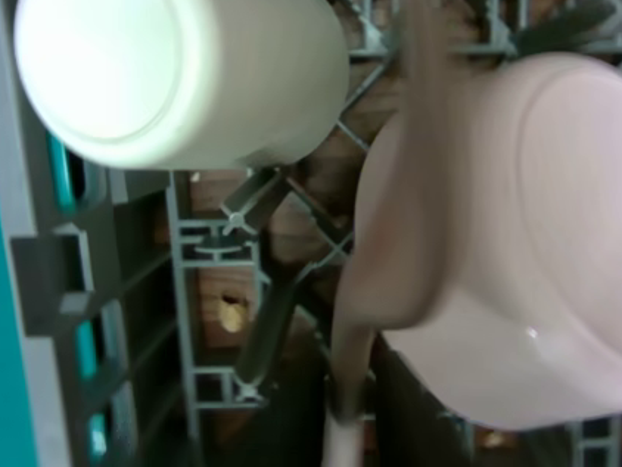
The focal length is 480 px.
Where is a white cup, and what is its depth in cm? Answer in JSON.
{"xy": [183, 56], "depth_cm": 10.7}
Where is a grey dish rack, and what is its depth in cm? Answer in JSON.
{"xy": [102, 277], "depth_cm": 15.7}
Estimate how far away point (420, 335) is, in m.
0.12
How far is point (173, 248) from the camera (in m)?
0.21
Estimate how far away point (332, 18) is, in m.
0.17
